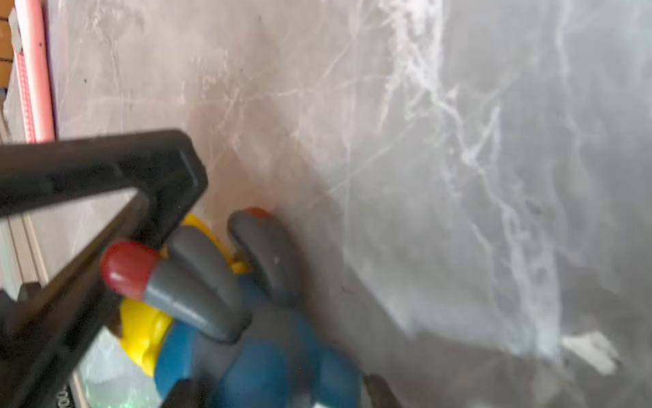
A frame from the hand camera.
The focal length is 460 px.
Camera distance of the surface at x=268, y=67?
13.5 cm

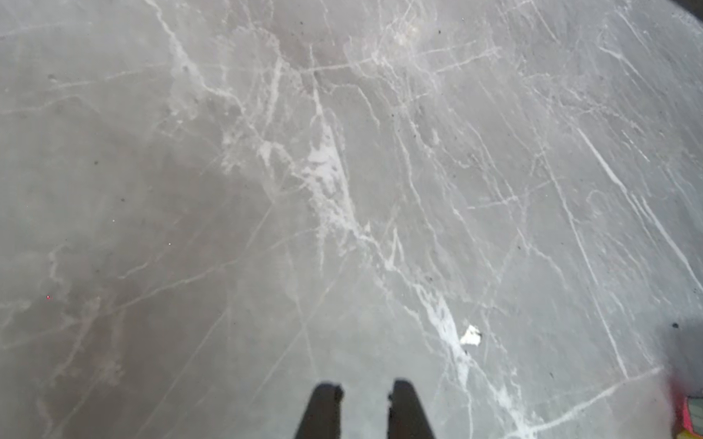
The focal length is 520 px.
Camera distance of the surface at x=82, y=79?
13.2 cm

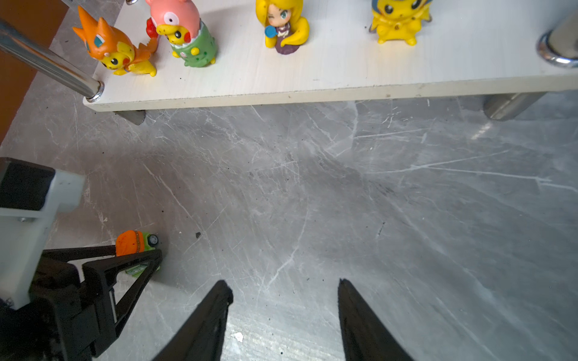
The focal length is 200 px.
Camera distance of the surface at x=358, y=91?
16.8 cm

